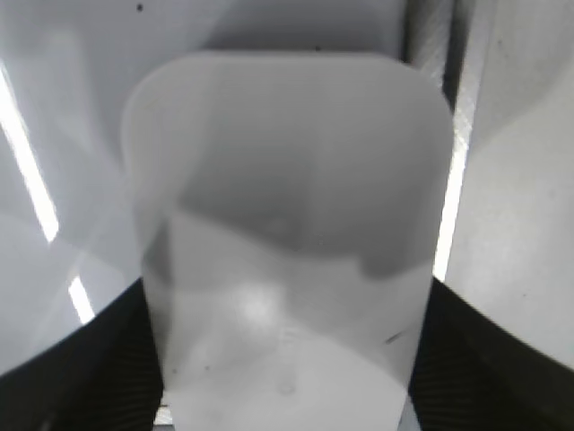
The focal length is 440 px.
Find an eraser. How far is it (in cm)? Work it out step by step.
Position in the image: (288, 224)
Opposite edges: (143, 241), (436, 241)
Size in the image = 436 - 143 = 293 px
Actual size ≈ 6.0 cm
Depth = focal length · actual size / size in the image = 440 · 6.0 / 293 = 9.0 cm
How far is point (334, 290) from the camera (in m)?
0.094
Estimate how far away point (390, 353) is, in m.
0.103
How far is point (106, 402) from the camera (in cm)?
7.8
